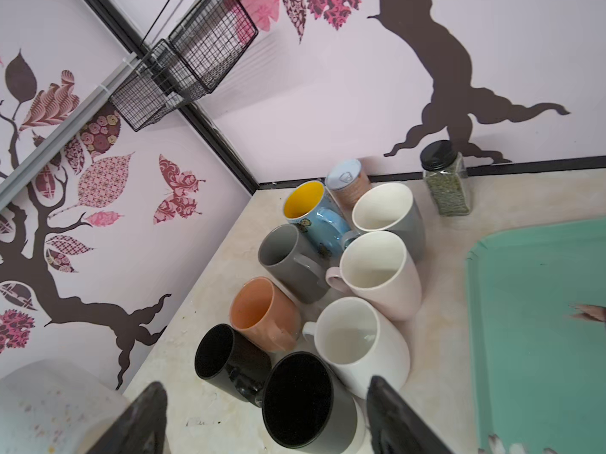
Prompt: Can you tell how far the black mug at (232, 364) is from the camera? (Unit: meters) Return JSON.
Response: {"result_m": 0.407}

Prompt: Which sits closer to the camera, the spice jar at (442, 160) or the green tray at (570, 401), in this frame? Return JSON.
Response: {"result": "green tray"}

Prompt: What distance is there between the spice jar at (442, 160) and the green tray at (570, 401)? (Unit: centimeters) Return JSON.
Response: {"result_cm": 25.6}

